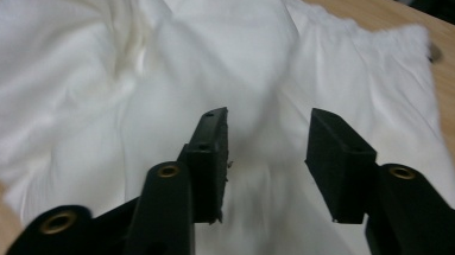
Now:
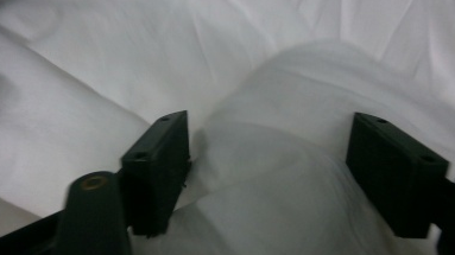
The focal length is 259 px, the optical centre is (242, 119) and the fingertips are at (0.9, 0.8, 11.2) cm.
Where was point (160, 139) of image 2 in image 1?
[215, 132]
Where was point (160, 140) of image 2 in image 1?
[215, 133]
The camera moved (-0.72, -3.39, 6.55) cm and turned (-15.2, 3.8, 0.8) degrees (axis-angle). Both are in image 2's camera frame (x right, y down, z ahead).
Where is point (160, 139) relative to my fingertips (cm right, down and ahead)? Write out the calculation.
In image 1: (215, 132)
Lens distortion: small
Corrected for the turn = (215, 132) rotated by (15.2, -3.8, -0.8) degrees = (196, 63)
Parallax in y = 63 - 139 = -76 px
Pixels from centre = 63 - 119 = -56 px
Depth = (focal length × move down - pixels from centre × move ahead) / parallax = (259 × (-3.39) - (-56) × 6.55) / (-76) = (-878.01 - (-366.8)) / (-76) = -511.21 / (-76) = 6.7 cm
Right of the camera = (x - centre x) × depth / focal length = (160 - 242) × 6.7 / 259 = -2.1 cm
Down from the camera = (y - centre y) × depth / focal length = (139 - 119) × 6.7 / 259 = 0.5 cm
From the fingertips = (right, down, depth) - fingertips = (-2.1, 0.5, 6.7) - (0.9, 0.8, 11.2) = (-3.0, -0.3, -4.5) cm
Would closing now pinch that exact spot? maybe
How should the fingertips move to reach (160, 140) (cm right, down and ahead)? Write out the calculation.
In image 1: (215, 133)
Lens distortion: small
Corrected for the turn = (215, 133) rotated by (15.2, -3.8, -0.8) degrees = (196, 64)
Parallax in y = 64 - 140 = -76 px
Pixels from centre = 64 - 119 = -55 px
Depth = (focal length × move down - pixels from centre × move ahead) / parallax = (259 × (-3.39) - (-55) × 6.55) / (-76) = (-878.01 - (-360.25)) / (-76) = -517.76 / (-76) = 6.8 cm
Right of the camera = (x - centre x) × depth / focal length = (160 - 242) × 6.8 / 259 = -2.2 cm
Down from the camera = (y - centre y) × depth / focal length = (140 - 119) × 6.8 / 259 = 0.6 cm
From the fingertips = (right, down, depth) - fingertips = (-2.2, 0.6, 6.8) - (0.9, 0.8, 11.2) = (-3.1, -0.2, -4.4) cm
Would closing now pinch that exact spot? maybe
